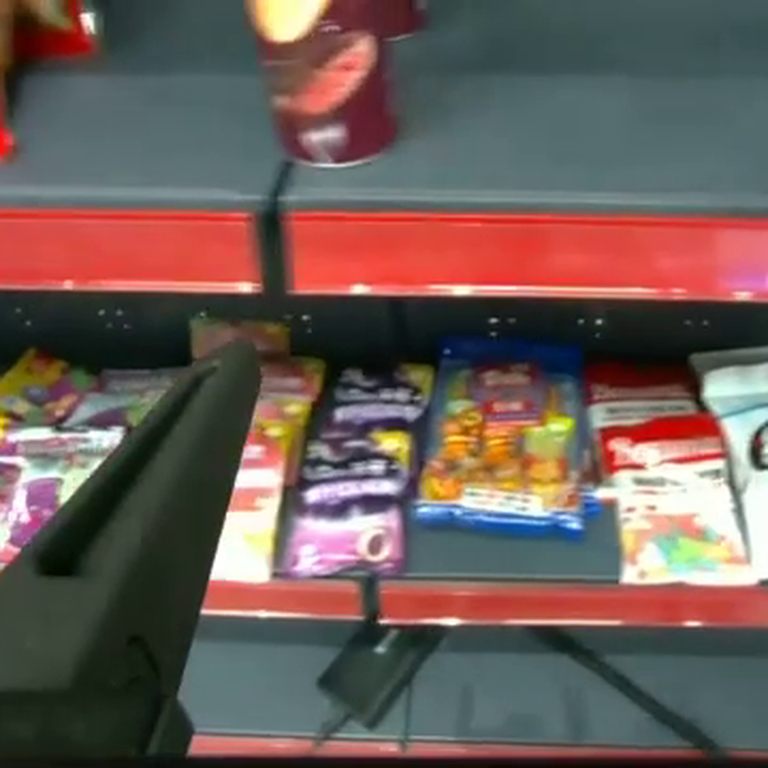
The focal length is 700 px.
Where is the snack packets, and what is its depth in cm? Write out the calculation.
Location: (504, 459)
Edge pixels: (428, 427), (587, 445)
Size in pixels = √((587 − 428)² + (445 − 427)²) = 160 px
Physical size ≈ 16.5 cm
Depth = focal length × physical size ÷ size in pixels = 700 × 16.5 ÷ 160 = 72.2 cm
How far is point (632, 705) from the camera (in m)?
0.962
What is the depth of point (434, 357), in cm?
81.5
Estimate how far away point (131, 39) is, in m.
0.473
